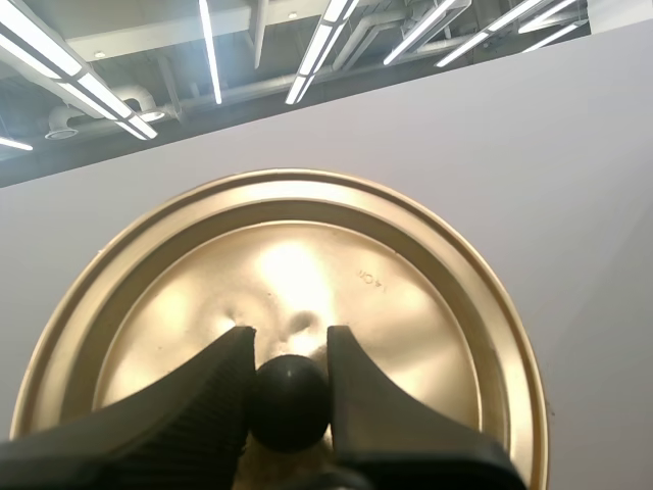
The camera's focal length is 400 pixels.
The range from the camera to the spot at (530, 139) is 51.2 centimeters.
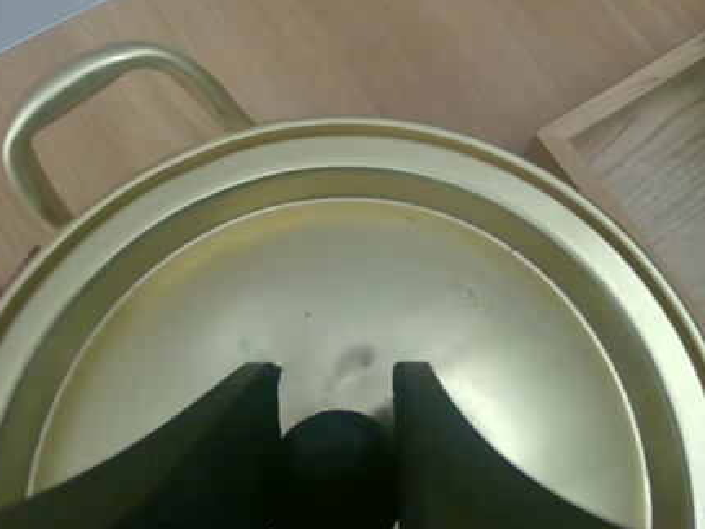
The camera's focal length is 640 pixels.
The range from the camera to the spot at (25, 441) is 14.9 centimeters.
